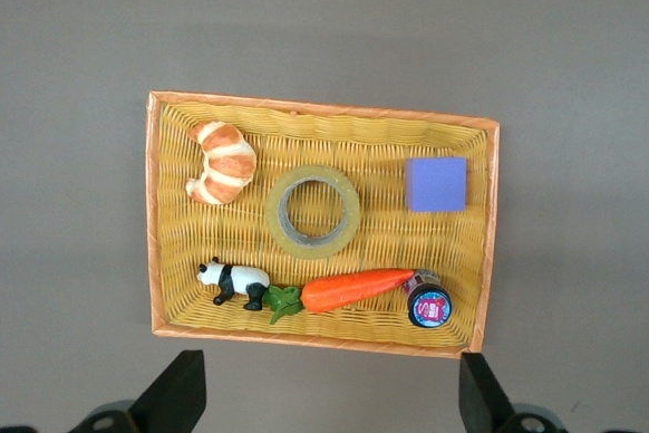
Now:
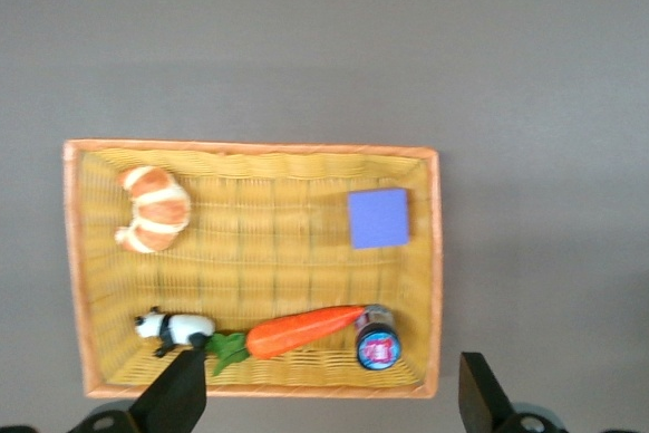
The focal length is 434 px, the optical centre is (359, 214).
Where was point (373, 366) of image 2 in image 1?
[424, 323]
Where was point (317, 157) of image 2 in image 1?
[382, 122]
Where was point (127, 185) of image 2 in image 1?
[200, 139]
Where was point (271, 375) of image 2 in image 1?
[323, 328]
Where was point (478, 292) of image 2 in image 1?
[524, 266]
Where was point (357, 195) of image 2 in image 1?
[419, 160]
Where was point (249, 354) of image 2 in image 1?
[303, 307]
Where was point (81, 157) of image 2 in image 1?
[162, 109]
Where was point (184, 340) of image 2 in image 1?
[243, 290]
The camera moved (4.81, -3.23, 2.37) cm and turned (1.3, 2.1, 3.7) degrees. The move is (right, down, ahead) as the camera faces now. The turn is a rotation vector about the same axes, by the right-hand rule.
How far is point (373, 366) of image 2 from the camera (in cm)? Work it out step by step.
In image 1: (424, 323)
Lens distortion: small
Corrected for the turn = (424, 323) rotated by (-1.3, -2.1, -3.7) degrees = (415, 329)
Shift in x = 415 − 373 = 42 px
Pixels from centre = 415 − 359 = 56 px
Depth = (focal length × move right − pixels from centre × move ahead) / shift = (434 × 4.81 − 56 × 2.37) / 42 = (2087.54 − 132.72) / 42 = 1954.82 / 42 = 46.5 cm
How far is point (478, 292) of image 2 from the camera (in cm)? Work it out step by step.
In image 1: (524, 266)
Lens distortion: small
Corrected for the turn = (524, 266) rotated by (-1.3, -2.1, -3.7) degrees = (510, 265)
Shift in x = 510 − 478 = 32 px
Pixels from centre = 510 − 359 = 151 px
Depth = (focal length × move right − pixels from centre × move ahead) / shift = (434 × 4.81 − 151 × 2.37) / 32 = (2087.54 − 357.87) / 32 = 1729.67 / 32 = 54.1 cm
